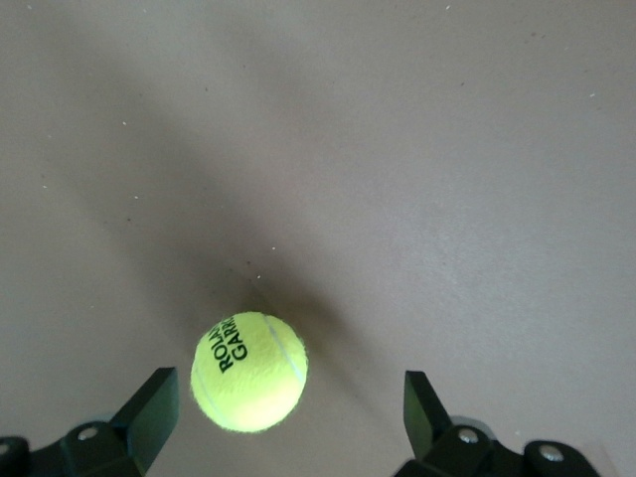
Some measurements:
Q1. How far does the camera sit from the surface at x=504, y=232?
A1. 252 millimetres.

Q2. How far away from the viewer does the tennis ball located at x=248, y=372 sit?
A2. 199 millimetres.

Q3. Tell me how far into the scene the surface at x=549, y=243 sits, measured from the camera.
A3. 250 millimetres.

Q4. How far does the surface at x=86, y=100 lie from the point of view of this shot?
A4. 274 millimetres.

